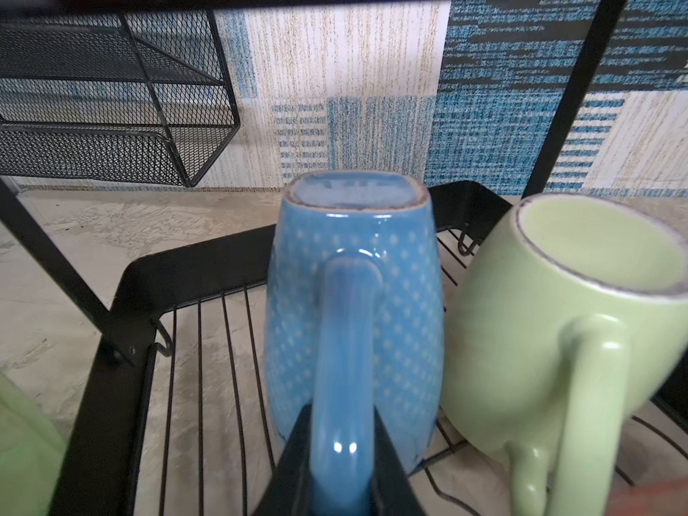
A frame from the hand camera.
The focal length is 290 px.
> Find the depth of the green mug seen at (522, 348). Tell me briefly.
It's roughly 0.110 meters from the lens.
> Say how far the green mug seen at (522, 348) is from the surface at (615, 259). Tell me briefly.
roughly 0.044 meters
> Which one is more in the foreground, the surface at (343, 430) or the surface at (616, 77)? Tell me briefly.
The surface at (343, 430) is nearer.
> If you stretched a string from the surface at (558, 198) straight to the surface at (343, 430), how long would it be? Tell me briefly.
Roughly 0.114 meters.
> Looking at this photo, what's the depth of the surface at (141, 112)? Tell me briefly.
It's about 0.343 meters away.
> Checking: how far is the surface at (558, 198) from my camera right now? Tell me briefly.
The depth is 0.114 meters.
